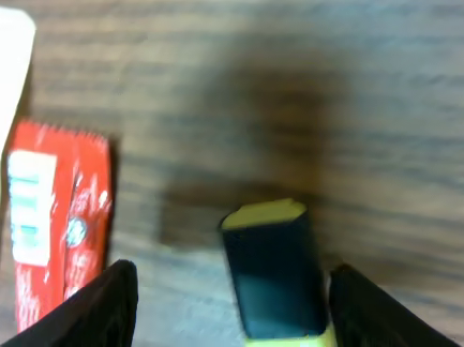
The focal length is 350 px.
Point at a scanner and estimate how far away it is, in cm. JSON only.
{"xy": [272, 273], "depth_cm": 8.8}
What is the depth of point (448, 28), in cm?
8.7
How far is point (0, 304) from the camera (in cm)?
12.5
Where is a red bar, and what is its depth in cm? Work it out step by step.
Location: (59, 230)
Opposite edges: (11, 226), (110, 223)
Span in pixels = sqrt((110 - 11)^2 + (226 - 223)^2) = 99 px
True span: about 3.0 cm
Depth = focal length * true span / span in pixels = 350 * 3.0 / 99 = 10.6 cm
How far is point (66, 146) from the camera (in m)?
0.103
